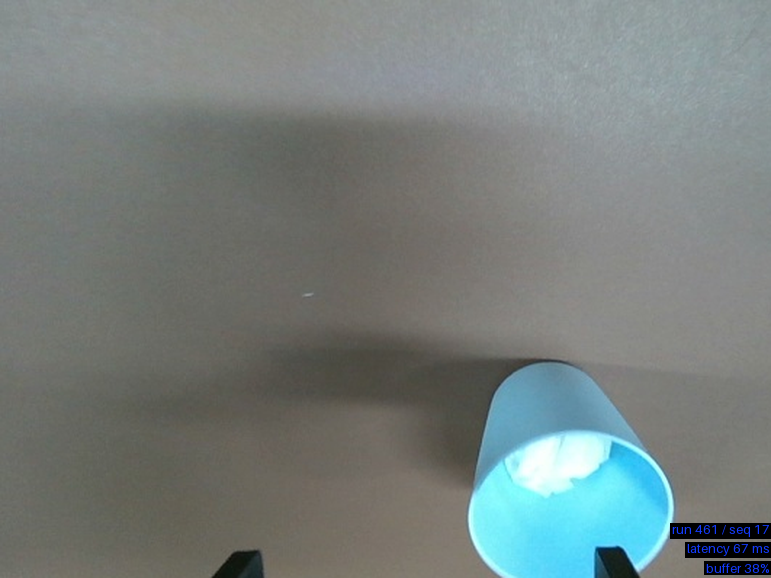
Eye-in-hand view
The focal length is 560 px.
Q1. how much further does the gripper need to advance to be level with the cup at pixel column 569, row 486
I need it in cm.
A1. Roughly 10.1 cm.

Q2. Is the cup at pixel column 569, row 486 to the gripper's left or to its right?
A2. Right.

